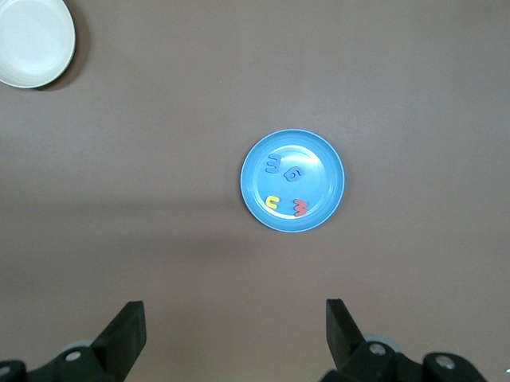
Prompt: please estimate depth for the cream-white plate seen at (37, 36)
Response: The depth is 594 mm.

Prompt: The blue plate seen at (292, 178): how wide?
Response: About 195 mm, judging by the image.

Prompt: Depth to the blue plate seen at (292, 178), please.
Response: About 603 mm.

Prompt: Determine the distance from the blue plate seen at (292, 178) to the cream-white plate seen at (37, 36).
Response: approx 568 mm

